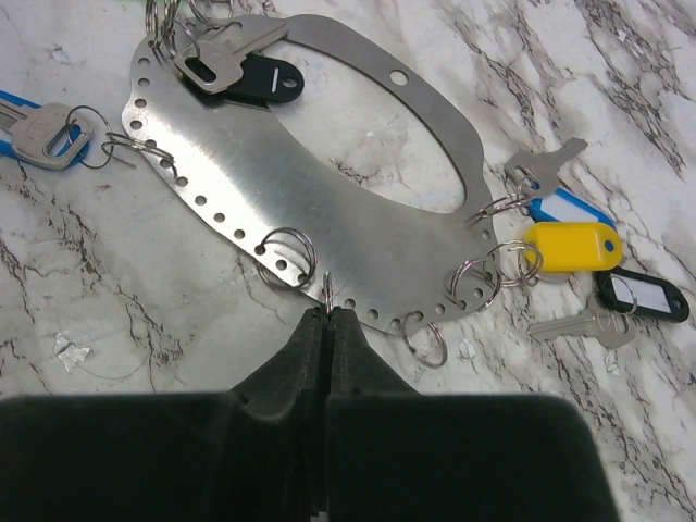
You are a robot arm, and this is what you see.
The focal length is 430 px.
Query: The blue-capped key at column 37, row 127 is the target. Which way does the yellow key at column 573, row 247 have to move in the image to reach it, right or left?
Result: left
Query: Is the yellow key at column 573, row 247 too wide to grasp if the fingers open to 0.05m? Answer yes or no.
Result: no
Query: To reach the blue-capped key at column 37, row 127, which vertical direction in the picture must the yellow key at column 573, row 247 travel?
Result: up
